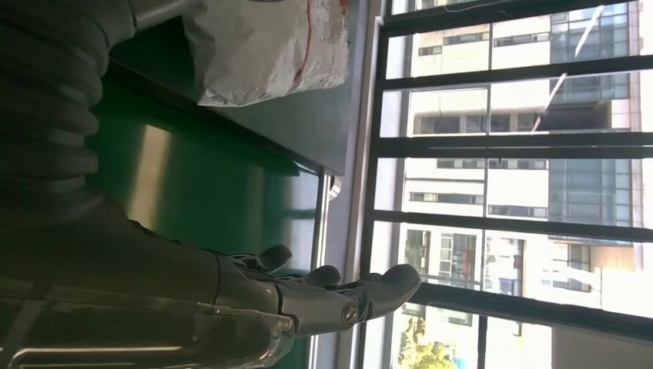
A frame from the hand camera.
Which object, the spot at [212, 181] or the spot at [607, 154], has more distance to the camera?
The spot at [607, 154]

Where along the depth axis is the spot at [542, 185], counting from the camera (m)?
2.31 m

What's the camera depth reading for the spot at [549, 161] (m)?
2.31 m

From the camera, how far is the spot at [628, 28] (m)?
2.19 m

Say the depth of the spot at [541, 329]. [m]
2.12 m

What's the straight distance from the spot at [212, 181] over to the spot at [607, 154] (m)?
2.68 m

Estimate the distance that separates the spot at [549, 161] and the spot at [628, 28]. [m]
0.99 m

Please tell me the depth of the spot at [591, 144] as seen from the camera. [m]
2.21 m

